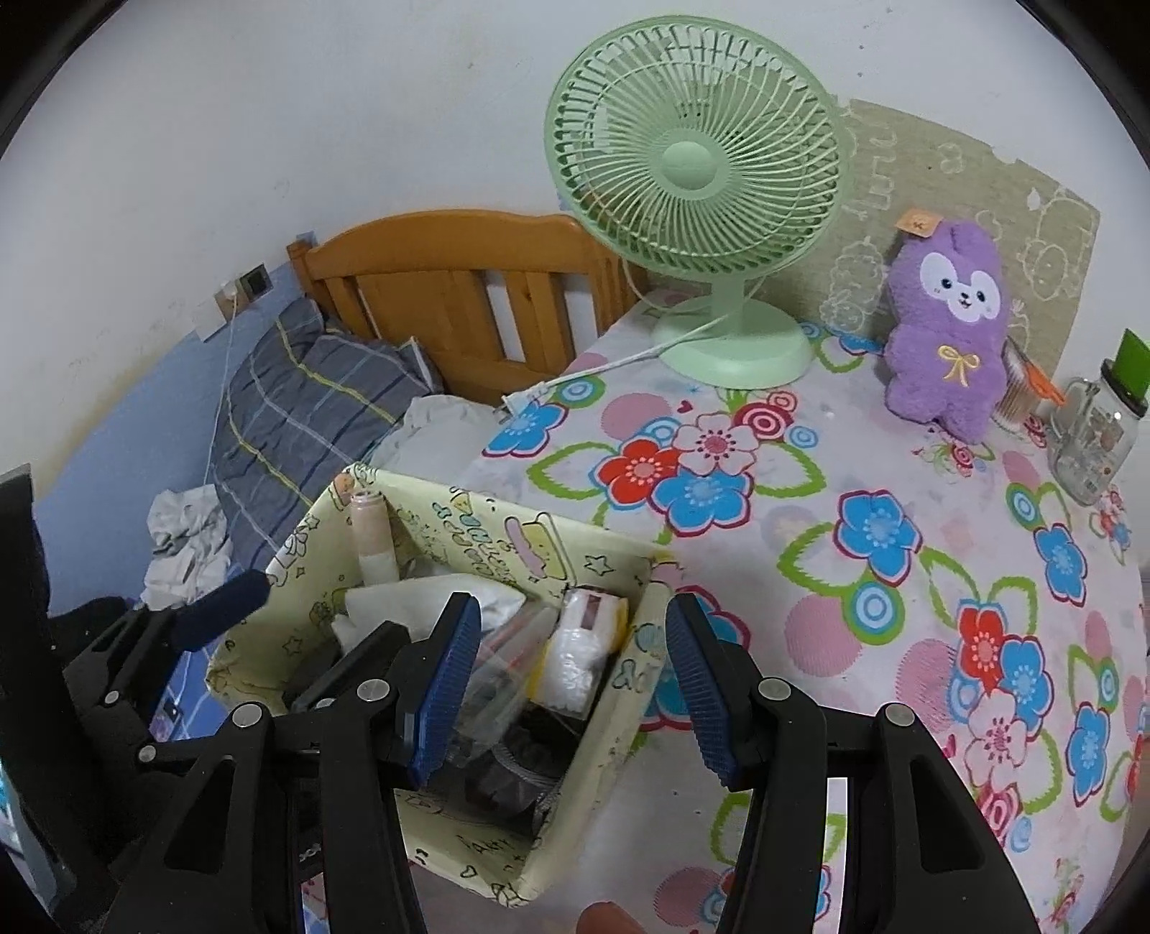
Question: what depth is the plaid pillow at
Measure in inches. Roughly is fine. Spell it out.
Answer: Thirty inches

